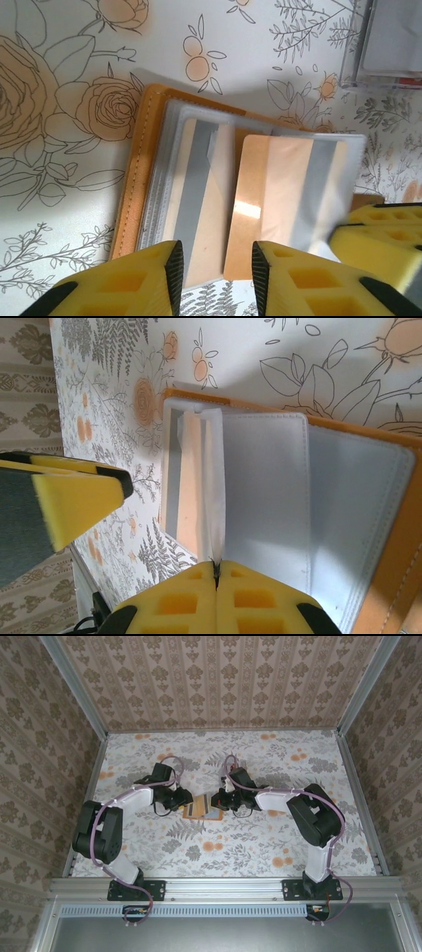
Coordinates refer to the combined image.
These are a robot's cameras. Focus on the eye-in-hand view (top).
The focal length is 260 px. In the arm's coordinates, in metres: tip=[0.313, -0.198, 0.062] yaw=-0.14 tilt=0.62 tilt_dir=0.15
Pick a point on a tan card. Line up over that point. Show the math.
Tan card: pixel (283, 197)
Where the gripper would land: (180, 218)
Error right in the picture ≈ 0.051 m
Error up in the picture ≈ 0.002 m
Picture right, in the arm's axes = (cos(yaw), sin(yaw)) = (cos(-0.14), sin(-0.14)) = (0.990, -0.140)
Picture up, in the arm's axes = (-sin(yaw), cos(yaw)) = (0.140, 0.990)
Move = error right × picture right + error up × picture up = 0.051 × (0.990, -0.140) + 0.002 × (0.140, 0.990) = (0.051, -0.005) m
Target = tip + move = (0.313, -0.198) + (0.051, -0.005) = (0.364, -0.203) m
Distance to move = √(0.051² + (-0.005)²) = 0.051 m
Lined up already (within 0.02 m)? 0.051 ≥ 0.02, so no
